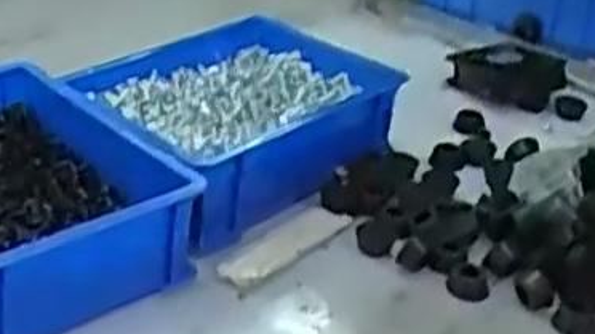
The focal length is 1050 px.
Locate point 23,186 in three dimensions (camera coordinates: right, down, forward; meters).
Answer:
(-0.164, 0.011, 0.627)

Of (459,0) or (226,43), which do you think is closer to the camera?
(226,43)

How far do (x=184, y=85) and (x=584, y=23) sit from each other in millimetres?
390

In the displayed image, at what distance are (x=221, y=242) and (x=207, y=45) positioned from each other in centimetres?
18.2

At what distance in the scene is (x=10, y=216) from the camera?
0.594 meters

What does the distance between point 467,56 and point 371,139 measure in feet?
0.634

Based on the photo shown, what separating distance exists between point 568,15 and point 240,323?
501mm

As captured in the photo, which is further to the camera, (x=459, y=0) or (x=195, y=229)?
(x=459, y=0)

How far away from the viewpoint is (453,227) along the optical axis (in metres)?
0.641

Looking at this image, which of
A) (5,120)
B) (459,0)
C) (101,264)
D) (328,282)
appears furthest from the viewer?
(459,0)

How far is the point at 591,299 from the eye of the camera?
0.591 meters

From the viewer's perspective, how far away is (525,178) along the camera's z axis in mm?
649

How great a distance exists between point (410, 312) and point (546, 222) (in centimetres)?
10.2

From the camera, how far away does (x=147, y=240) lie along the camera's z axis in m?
0.559

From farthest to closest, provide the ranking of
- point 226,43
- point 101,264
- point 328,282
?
point 226,43 → point 328,282 → point 101,264

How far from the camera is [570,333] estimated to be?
58.3 centimetres

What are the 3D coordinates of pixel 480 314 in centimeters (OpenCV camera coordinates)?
(10.1, 8.1, 59.1)

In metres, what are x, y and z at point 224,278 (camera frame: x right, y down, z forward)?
(-0.041, 0.062, 0.589)

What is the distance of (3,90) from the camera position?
2.180 feet

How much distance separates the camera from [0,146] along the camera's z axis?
0.652m

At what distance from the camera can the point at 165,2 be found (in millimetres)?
1144

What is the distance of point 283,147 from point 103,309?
5.85 inches

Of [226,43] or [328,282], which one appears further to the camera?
[226,43]
